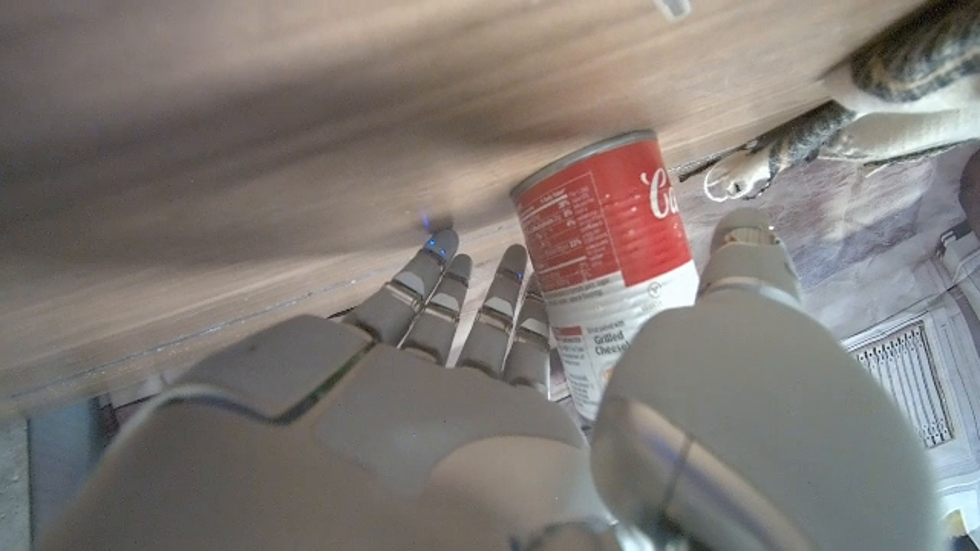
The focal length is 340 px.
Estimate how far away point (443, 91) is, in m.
0.061
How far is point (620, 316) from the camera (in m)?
0.126
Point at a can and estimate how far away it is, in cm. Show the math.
Location: (597, 201)
Opposite edges: (544, 295), (689, 252)
Span in pixels = √((689 − 544)² + (295 − 252)²) = 151 px
Real span ≈ 5.7 cm
Distance = focal length × real span ÷ span in pixels = 340 × 5.7 ÷ 151 = 12.8 cm
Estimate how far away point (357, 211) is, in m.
0.107
